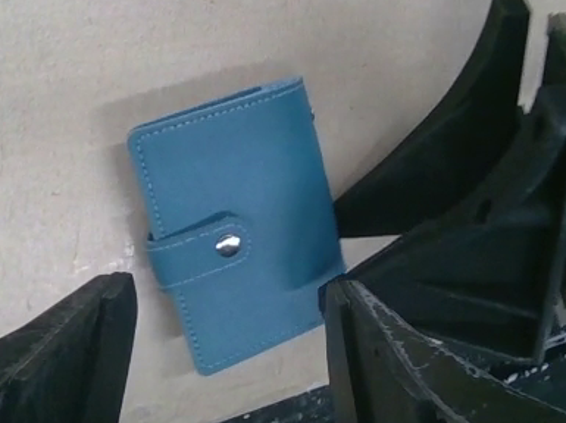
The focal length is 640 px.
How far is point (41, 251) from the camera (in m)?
0.24
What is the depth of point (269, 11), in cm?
26.0
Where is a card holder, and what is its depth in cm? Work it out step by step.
Location: (241, 247)
Edges: (208, 103), (274, 346)
Size in the image = √((274 - 208)² + (346 - 103)²) = 252 px
Real size ≈ 10.5 cm
Distance from the camera = focal length · real size / size in the image = 640 · 10.5 / 252 = 26.7 cm
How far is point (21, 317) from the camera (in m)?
0.24
